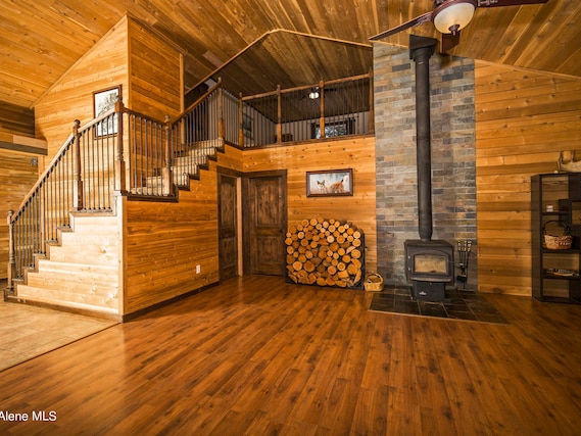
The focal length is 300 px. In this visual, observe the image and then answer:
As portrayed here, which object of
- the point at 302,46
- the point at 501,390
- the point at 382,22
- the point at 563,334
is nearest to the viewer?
the point at 501,390

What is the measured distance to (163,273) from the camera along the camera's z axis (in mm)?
3933

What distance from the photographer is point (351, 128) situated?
26.8ft

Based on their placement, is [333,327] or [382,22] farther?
[382,22]

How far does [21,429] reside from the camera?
5.52 feet

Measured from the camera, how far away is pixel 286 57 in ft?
20.3

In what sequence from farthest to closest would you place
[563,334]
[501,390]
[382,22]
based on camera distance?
[382,22] → [563,334] → [501,390]

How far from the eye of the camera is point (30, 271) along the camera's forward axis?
401 centimetres

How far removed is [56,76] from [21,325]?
14.4 feet

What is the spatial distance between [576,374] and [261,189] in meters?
4.99

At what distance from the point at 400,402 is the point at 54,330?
11.4 feet

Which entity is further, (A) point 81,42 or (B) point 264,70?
(B) point 264,70

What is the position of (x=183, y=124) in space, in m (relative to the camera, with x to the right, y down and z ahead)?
(-2.01, -1.75, 5.50)

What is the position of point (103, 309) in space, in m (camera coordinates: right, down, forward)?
(-2.24, 1.10, 3.48)

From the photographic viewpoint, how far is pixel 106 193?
4.91m

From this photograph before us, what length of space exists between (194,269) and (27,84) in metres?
4.53

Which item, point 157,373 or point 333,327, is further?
point 333,327

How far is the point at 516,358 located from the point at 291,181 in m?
4.14

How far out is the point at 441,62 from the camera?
4.79m

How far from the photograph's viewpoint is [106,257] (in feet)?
11.3

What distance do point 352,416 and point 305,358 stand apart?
76 cm

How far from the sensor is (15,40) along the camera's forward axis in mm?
4332

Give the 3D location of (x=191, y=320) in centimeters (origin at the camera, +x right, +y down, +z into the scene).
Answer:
(-117, 120, 346)
